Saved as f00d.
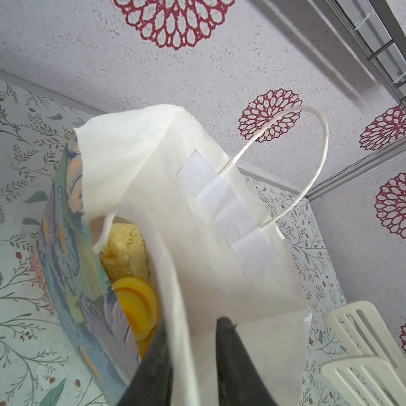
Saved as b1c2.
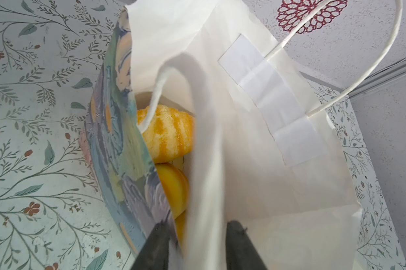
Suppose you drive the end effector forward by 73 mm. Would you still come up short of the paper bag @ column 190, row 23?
Yep.
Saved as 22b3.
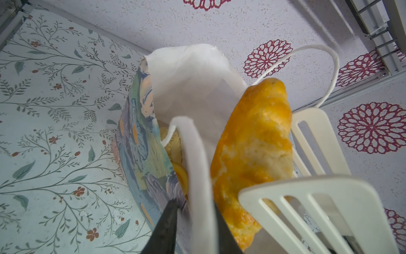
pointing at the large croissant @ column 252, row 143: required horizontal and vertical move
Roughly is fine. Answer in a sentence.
To center the large croissant @ column 252, row 143 on the tool axis, the gripper moves 42 mm right and 36 mm up.
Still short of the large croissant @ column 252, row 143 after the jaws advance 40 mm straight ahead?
Nope.
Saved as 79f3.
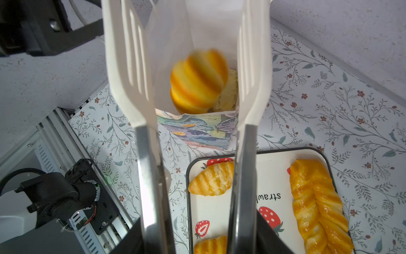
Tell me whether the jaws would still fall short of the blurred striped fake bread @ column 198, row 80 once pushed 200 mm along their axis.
Nope.
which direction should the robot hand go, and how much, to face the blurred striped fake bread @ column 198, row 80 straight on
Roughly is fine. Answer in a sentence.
The lateral and vertical move bringing the gripper in line with the blurred striped fake bread @ column 198, row 80 is 2 mm left and 55 mm up.
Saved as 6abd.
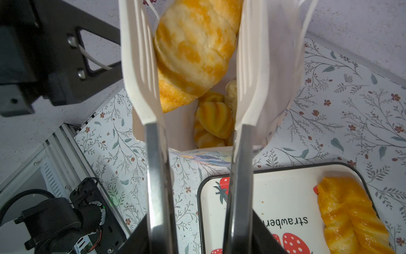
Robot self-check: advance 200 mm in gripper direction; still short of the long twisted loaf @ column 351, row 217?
Nope.
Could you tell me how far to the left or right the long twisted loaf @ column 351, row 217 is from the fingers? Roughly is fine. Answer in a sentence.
Relative to the jaws, the side-to-side position of the long twisted loaf @ column 351, row 217 is 285 mm right.
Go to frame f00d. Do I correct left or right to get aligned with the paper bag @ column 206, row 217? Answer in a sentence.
To grasp the paper bag @ column 206, row 217, the jaws have to slide right.
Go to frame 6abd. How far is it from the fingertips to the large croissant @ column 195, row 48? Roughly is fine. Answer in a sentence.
The straight-line distance between the gripper tips and the large croissant @ column 195, row 48 is 100 mm.
